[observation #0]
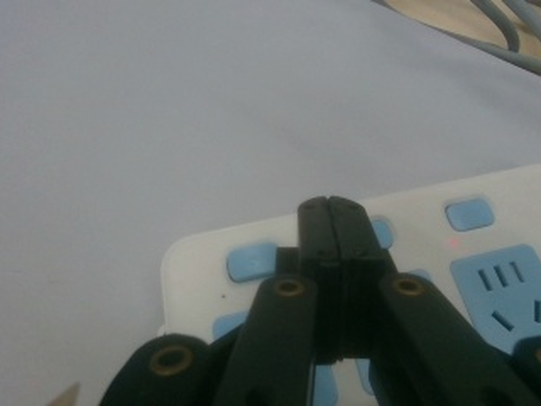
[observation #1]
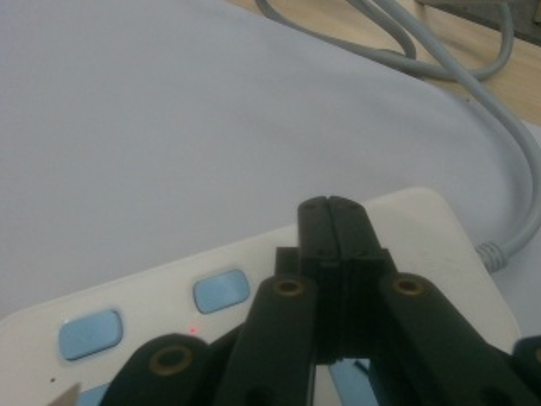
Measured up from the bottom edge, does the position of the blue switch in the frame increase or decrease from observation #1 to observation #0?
increase
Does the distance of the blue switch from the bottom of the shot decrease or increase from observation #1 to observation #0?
increase
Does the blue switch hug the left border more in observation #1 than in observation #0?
yes
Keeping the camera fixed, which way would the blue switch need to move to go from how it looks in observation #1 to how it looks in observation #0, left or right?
right
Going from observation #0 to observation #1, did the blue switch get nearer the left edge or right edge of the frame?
left edge
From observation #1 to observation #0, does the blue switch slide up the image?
yes
